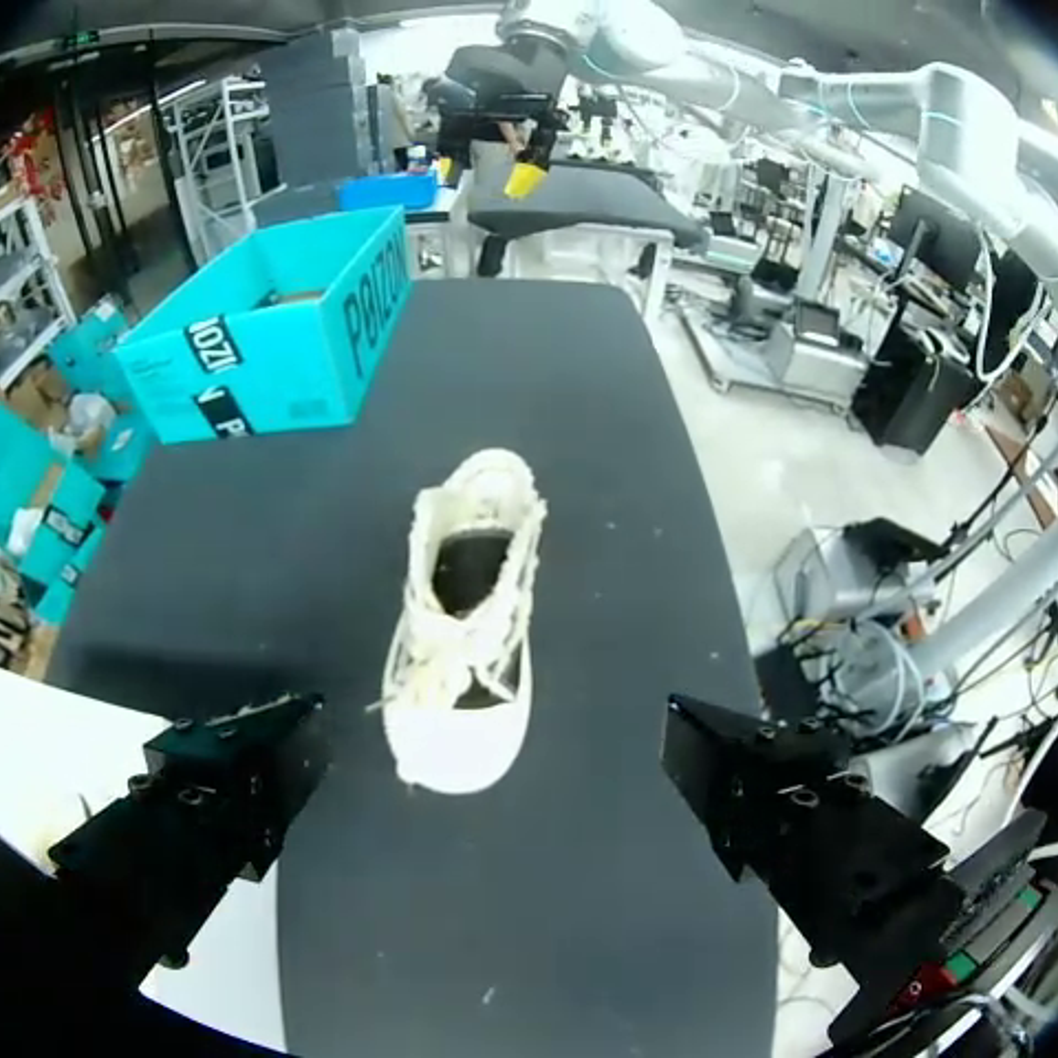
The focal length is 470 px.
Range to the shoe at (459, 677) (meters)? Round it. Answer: approximately 0.26m
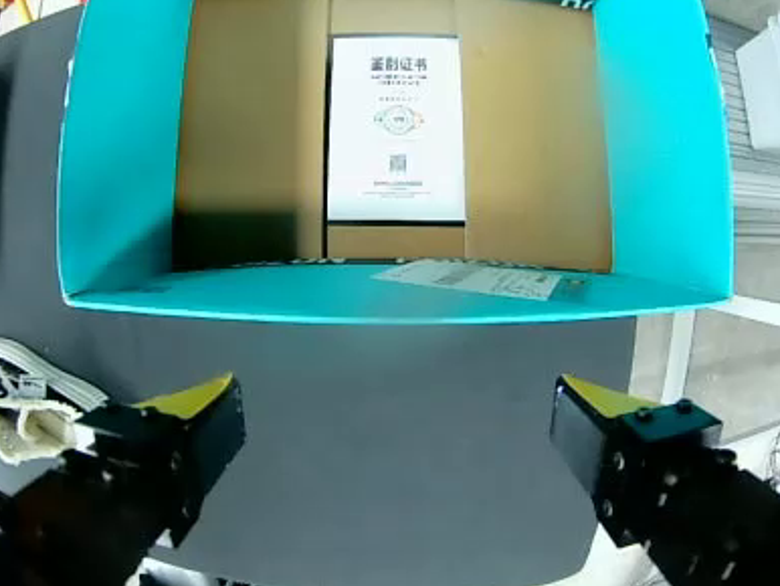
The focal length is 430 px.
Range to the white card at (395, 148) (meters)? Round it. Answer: approximately 0.35m
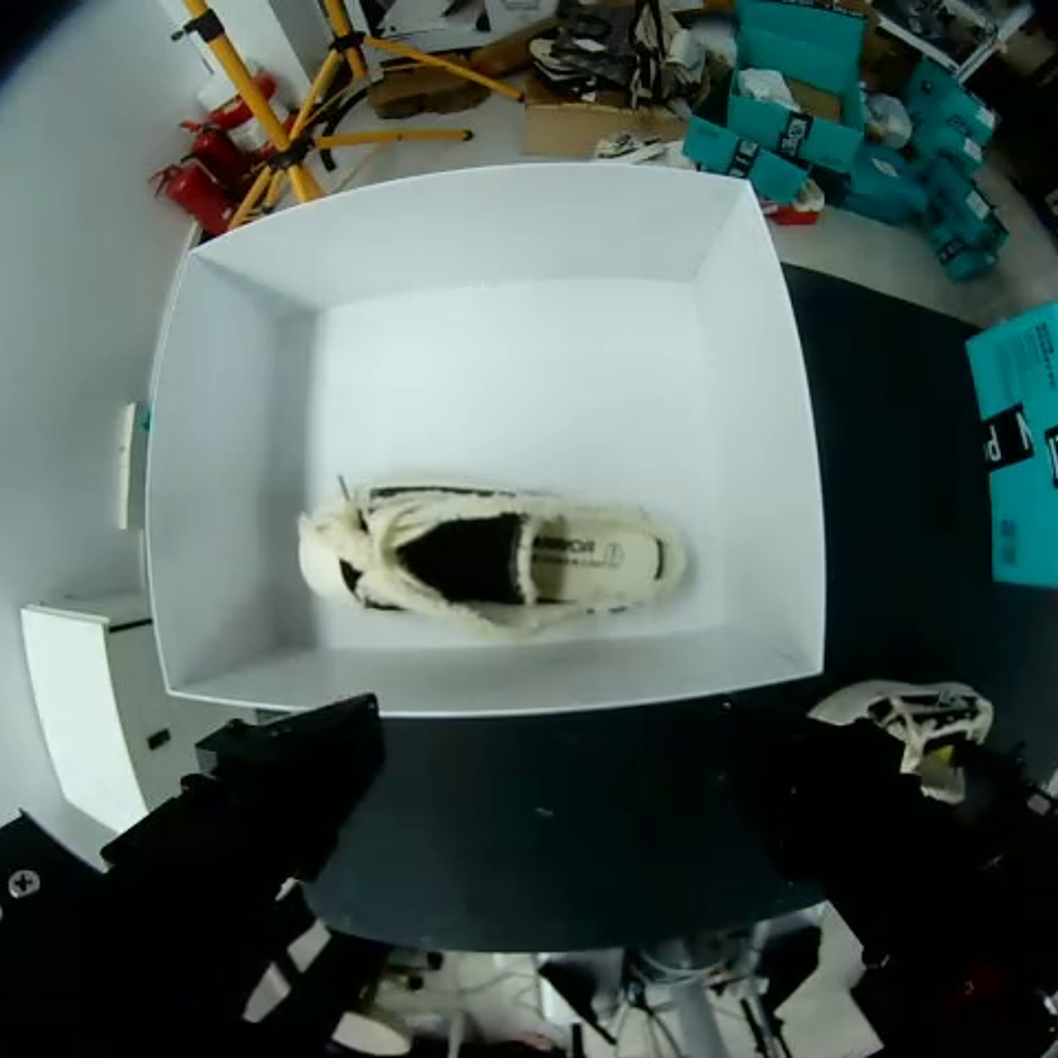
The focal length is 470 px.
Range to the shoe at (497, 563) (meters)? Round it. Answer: approximately 0.28m
